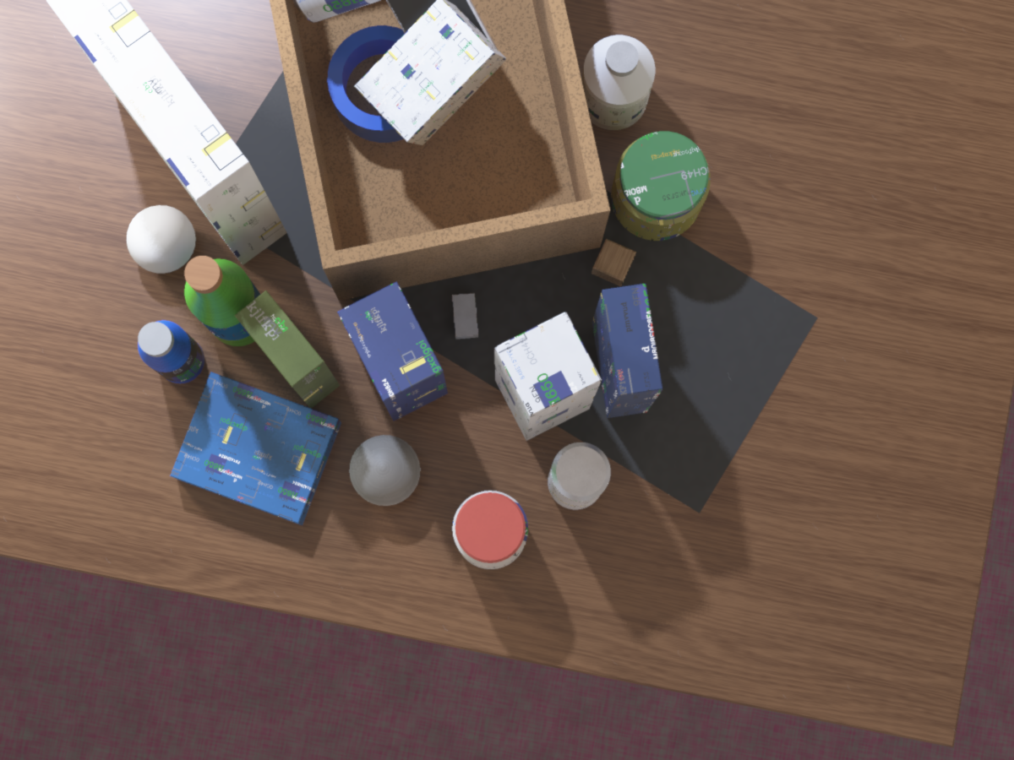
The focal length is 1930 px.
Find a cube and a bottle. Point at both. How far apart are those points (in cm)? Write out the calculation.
Cube: pixel (613, 263), depth ≈ 184.9 cm
Bottle: pixel (618, 81), depth ≈ 178.6 cm
Gap across the image ≈ 16.4 cm
Depth gap = 184.9 − 178.6 = 6.3 cm
Straight-line distance = √(gap across the image² + depth gap²) = √(16.4² + 6.3²) = 17.6 cm
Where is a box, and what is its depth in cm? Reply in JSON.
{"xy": [546, 376], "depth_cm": 164.1}
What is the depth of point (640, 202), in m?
1.787
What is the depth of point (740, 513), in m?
1.852
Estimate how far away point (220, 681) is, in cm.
268.3
